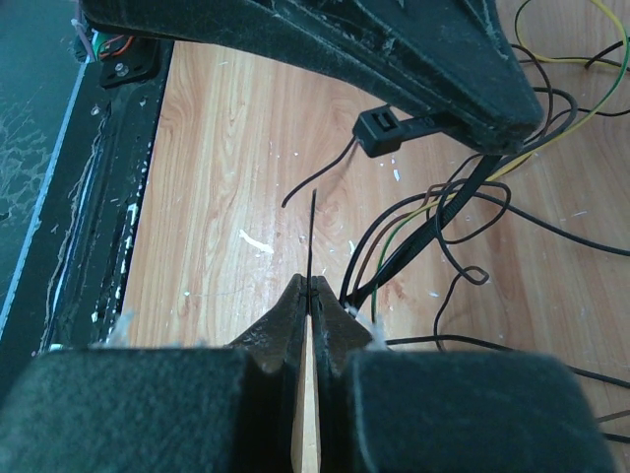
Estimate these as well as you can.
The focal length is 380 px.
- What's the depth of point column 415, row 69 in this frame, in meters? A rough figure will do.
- Approximately 0.08 metres
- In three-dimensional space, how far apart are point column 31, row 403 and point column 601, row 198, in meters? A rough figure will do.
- Approximately 0.26 metres
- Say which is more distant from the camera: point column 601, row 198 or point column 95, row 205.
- Point column 95, row 205
